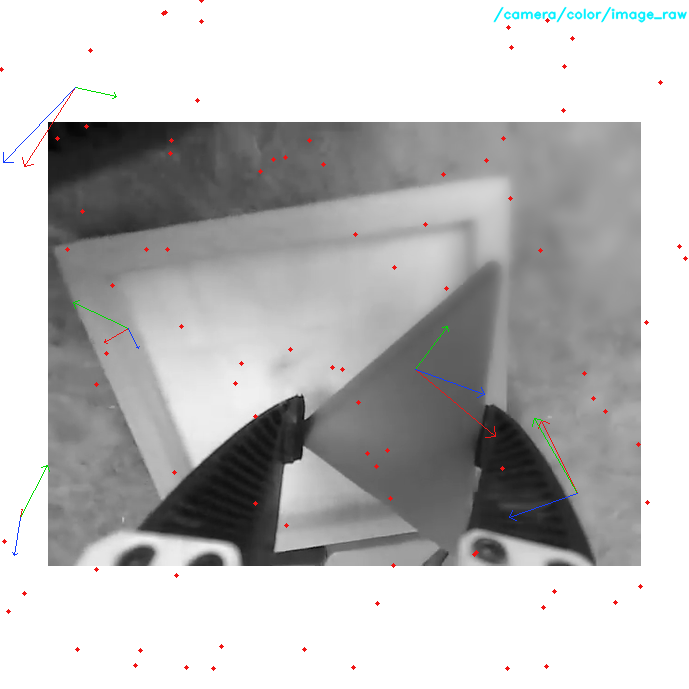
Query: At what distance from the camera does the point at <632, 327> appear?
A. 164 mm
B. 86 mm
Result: A
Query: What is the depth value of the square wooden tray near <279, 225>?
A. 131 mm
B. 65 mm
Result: A
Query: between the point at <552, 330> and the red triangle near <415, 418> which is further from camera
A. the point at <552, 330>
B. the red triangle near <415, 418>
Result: A
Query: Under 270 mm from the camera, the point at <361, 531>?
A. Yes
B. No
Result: A
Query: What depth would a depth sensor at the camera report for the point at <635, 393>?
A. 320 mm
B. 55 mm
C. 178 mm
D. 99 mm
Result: C
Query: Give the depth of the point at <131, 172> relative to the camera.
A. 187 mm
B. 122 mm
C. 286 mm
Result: B
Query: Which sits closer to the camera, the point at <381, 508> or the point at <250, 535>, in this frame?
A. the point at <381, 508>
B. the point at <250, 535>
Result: B
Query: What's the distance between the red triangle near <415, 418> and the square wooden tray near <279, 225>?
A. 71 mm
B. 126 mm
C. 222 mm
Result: A
